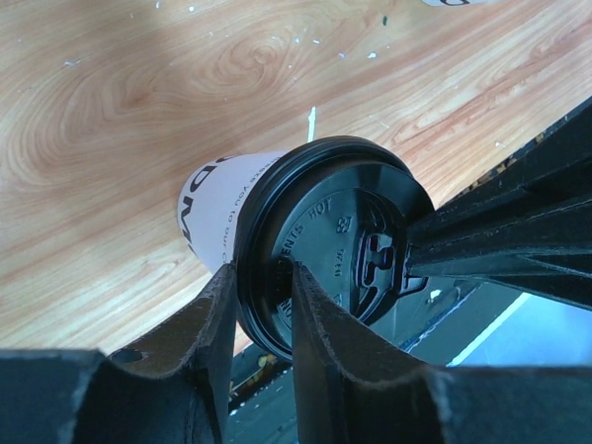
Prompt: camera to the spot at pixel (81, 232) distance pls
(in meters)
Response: 0.215

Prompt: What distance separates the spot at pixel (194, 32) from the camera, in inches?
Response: 8.9

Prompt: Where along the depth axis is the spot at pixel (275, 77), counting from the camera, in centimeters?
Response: 25.8

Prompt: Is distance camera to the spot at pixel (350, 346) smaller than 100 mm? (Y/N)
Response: Y

